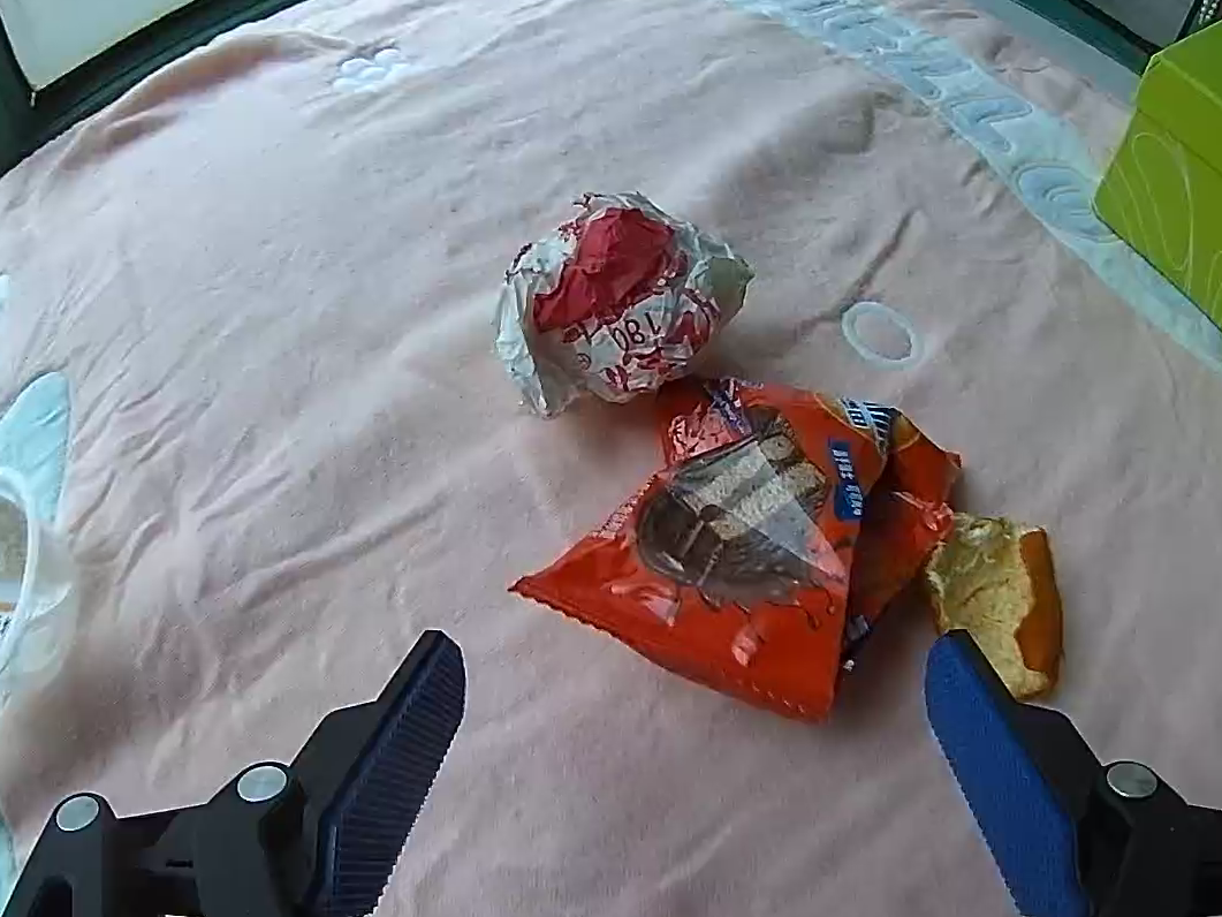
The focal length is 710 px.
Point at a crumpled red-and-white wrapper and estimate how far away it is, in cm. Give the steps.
Location: (617, 309)
Edges: (525, 399), (681, 220)
Span in pixels = √((681 − 525)² + (399 − 220)²) = 237 px
Actual span ≈ 5.9 cm
Depth = focal length × actual span / span in pixels = 710 × 5.9 / 237 = 17.7 cm
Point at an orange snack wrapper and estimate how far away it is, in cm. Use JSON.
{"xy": [759, 546], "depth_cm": 13.9}
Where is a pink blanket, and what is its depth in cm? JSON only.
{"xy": [577, 880], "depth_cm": 13.3}
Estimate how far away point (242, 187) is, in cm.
23.8
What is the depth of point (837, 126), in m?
0.27
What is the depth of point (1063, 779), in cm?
7.3
